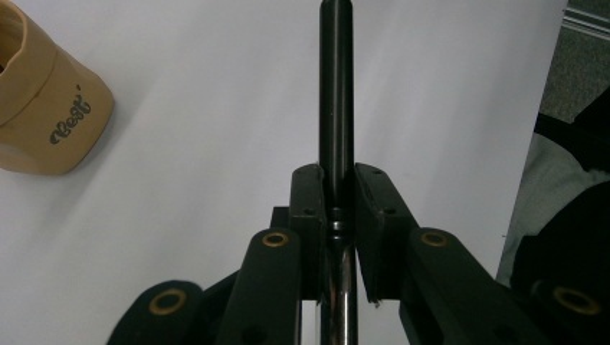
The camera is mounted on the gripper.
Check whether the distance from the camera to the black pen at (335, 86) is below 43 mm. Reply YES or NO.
NO
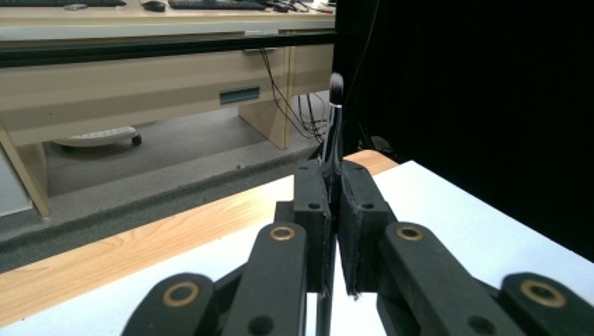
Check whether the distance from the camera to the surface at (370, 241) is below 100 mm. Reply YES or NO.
YES
